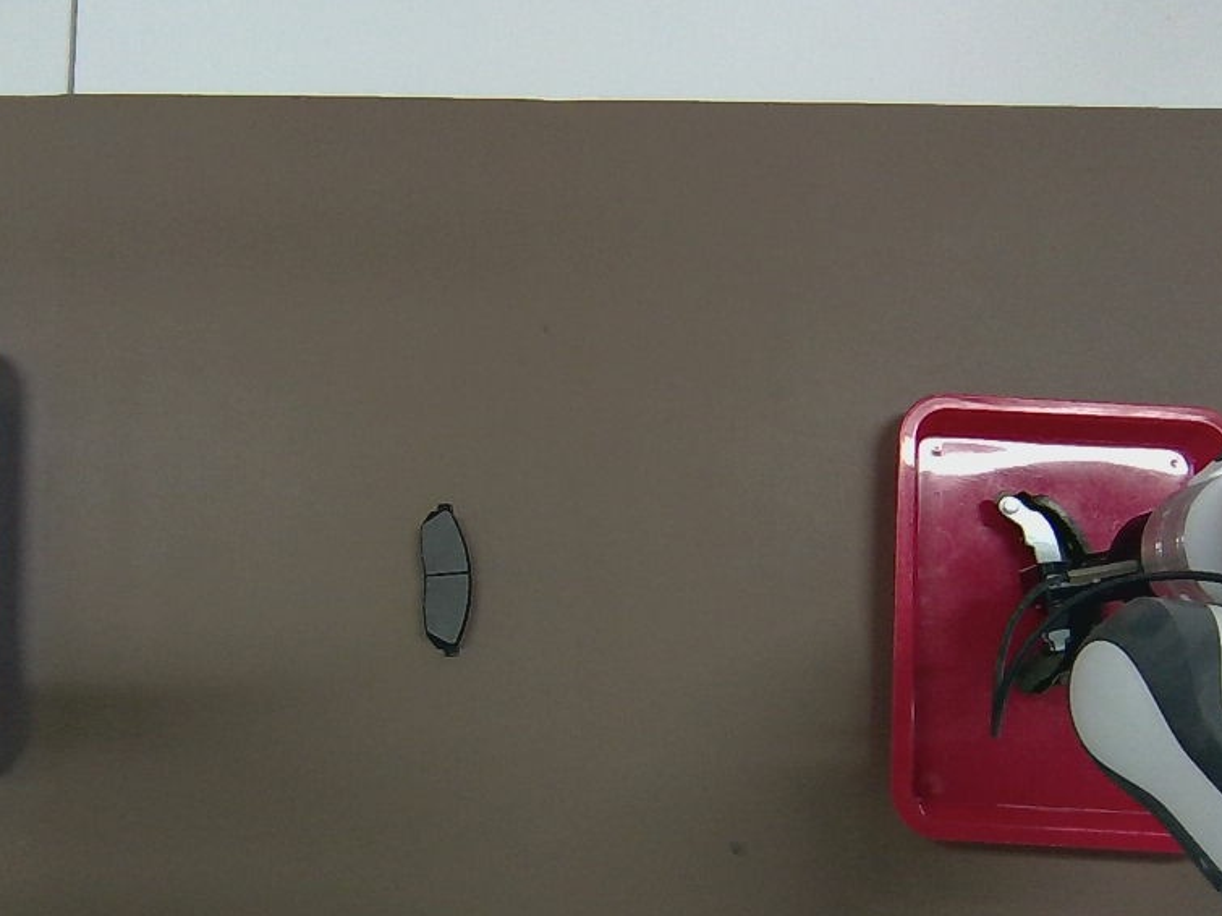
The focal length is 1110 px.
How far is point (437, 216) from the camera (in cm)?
88.7
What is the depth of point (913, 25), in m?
0.912
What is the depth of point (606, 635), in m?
0.849
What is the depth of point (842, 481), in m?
0.868
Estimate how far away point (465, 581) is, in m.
0.845
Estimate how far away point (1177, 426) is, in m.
0.843
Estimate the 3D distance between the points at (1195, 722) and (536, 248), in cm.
58.3
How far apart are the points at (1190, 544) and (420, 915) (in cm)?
57.0
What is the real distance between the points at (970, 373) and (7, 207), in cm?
77.8
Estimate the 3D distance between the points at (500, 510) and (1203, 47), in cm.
69.4
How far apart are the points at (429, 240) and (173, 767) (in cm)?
45.7
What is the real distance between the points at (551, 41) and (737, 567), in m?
0.460
